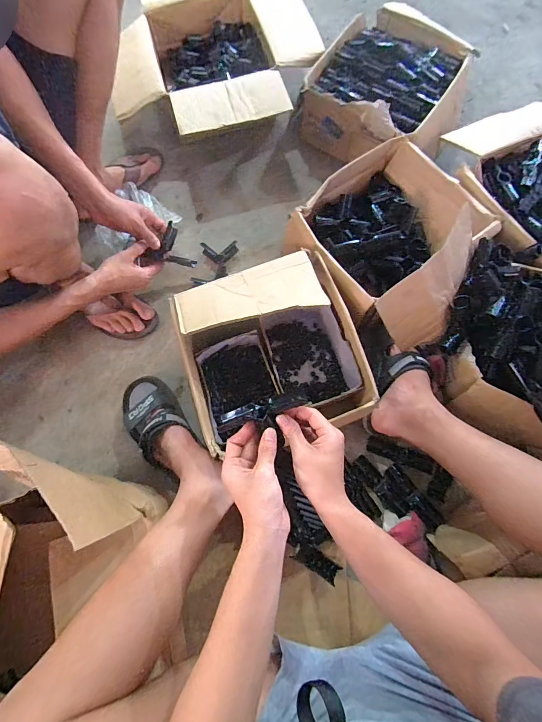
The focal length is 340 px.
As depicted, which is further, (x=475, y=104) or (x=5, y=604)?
(x=475, y=104)

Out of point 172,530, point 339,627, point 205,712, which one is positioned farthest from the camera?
point 339,627

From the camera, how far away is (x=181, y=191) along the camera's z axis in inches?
34.55

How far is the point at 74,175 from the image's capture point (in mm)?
584

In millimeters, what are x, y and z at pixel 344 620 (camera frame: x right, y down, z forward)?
(126, 445, 582)

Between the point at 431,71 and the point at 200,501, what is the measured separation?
111.2 centimetres

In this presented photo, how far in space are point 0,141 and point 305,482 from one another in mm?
470

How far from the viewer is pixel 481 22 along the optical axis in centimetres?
112.0

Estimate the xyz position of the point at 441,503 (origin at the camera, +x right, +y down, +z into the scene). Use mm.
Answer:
(315, 263, 624)

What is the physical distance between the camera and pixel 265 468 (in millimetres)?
407

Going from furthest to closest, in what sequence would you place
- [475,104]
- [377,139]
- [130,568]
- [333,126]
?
1. [475,104]
2. [333,126]
3. [377,139]
4. [130,568]

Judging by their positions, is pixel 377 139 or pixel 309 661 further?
pixel 377 139

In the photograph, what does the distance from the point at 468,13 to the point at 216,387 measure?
4.976ft

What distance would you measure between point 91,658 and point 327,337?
60.8cm

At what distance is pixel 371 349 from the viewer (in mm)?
669

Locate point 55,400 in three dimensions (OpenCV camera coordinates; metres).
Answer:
(-0.460, 0.083, 0.721)

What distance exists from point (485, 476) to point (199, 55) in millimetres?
1180

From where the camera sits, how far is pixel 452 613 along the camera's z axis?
0.359 metres

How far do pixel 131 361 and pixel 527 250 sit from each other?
82.4 centimetres

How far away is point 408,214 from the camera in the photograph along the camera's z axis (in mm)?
745

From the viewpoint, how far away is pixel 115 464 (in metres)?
0.673

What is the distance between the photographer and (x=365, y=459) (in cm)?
65.7
